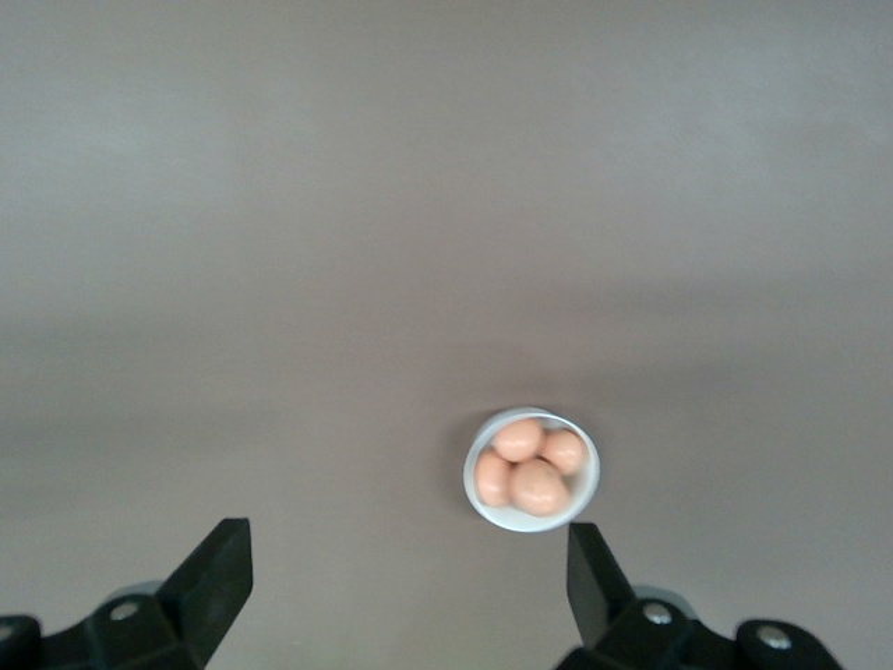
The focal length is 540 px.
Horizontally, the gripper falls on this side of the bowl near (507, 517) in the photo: left
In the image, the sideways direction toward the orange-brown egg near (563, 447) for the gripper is right.
